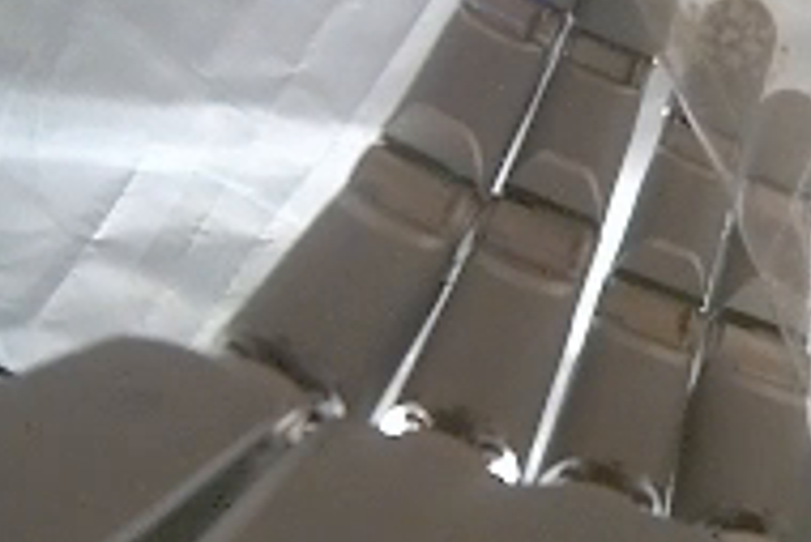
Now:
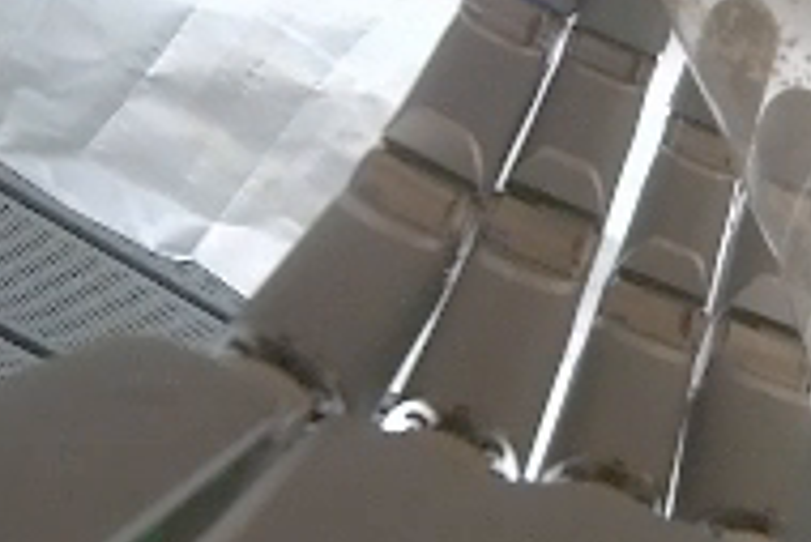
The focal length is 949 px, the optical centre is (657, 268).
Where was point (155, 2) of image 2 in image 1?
[96, 169]
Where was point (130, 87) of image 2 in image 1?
[76, 253]
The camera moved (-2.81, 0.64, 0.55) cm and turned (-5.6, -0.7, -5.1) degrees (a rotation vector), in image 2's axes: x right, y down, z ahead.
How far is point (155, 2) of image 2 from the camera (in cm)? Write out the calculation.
Same point in image 1: (96, 169)
Lens distortion: small, but non-square pixels can throw off triangulation
Estimated depth: about 61.5 cm
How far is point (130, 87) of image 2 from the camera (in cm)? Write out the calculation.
Same point in image 1: (76, 253)
Lens distortion: small, but non-square pixels can throw off triangulation
Estimated depth: about 65.4 cm
